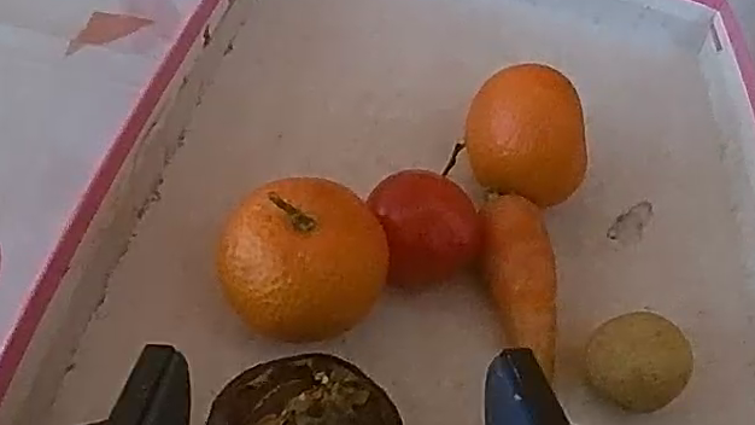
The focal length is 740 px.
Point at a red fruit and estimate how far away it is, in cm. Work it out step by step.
Pixel: (426, 228)
Edge pixels: (414, 171), (444, 284)
Apparent size = sqrt((444 - 414)^2 + (284 - 171)^2) = 117 px
True size: about 2.9 cm
Distance = focal length * true size / apparent size = 740 * 2.9 / 117 = 18.3 cm
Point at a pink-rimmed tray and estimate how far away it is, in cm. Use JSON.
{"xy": [662, 151], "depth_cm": 23.9}
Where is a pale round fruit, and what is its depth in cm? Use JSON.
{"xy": [637, 361], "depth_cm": 15.9}
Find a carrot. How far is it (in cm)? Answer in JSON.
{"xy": [522, 280], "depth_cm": 17.8}
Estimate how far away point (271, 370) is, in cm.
14.9
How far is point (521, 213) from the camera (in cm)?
18.6
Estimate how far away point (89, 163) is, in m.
0.212
